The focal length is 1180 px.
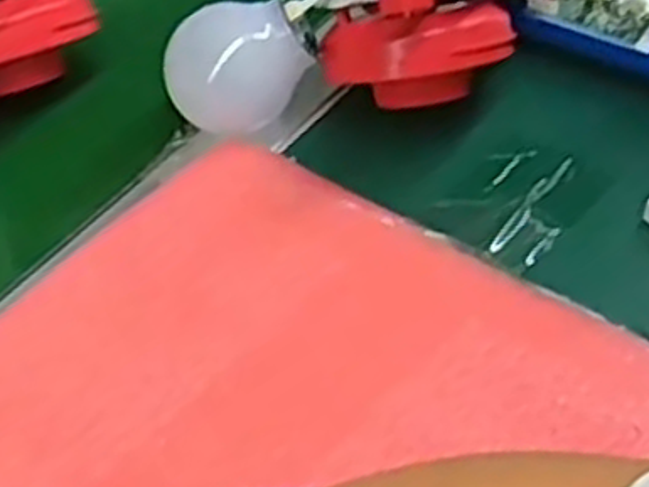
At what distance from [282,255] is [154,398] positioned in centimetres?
8.6

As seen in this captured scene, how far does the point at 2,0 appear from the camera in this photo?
534 millimetres

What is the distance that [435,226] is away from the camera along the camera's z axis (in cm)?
52.5

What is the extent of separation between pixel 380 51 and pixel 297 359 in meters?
0.151

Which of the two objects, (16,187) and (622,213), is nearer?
(622,213)

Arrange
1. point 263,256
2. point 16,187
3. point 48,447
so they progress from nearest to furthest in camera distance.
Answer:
point 48,447 < point 263,256 < point 16,187

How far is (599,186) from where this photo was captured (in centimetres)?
52.1

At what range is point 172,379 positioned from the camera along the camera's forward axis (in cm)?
45.4

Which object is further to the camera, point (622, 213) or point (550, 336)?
point (622, 213)

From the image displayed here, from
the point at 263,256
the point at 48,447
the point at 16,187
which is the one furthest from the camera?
the point at 16,187

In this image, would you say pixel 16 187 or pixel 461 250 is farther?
pixel 16 187

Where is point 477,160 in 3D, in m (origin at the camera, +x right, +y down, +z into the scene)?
(0.072, -0.039, 0.554)

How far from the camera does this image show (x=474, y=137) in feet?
1.826

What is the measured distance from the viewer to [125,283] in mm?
487

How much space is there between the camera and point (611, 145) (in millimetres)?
530

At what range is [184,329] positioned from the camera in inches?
18.53

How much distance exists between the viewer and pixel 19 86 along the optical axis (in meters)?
0.571

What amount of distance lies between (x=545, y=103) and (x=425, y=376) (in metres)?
0.165

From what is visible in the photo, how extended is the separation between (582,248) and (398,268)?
0.083m

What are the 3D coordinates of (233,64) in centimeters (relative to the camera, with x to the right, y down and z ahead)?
(-4.1, -8.1, 52.9)

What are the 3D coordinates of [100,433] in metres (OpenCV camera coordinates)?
(-0.083, 0.071, 0.440)

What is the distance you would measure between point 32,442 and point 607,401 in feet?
0.702
